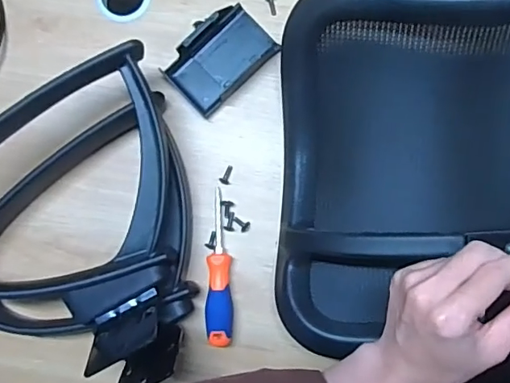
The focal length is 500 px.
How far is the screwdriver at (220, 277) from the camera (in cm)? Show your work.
Edge pixels: (218, 187), (218, 348)
True span parallel to the image plane ≈ 19.0 cm
Span in pixels = 348 − 187 = 161 px
Depth = focal length × true span ÷ span in pixels = 500 × 19.0 ÷ 161 = 59.0 cm
